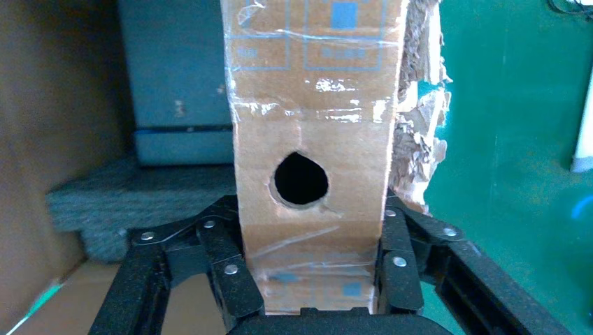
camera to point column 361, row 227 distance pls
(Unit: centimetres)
10.3 cm
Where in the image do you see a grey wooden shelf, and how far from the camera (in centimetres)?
Not in this picture
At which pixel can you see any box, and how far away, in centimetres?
column 315, row 146, 9.2 cm
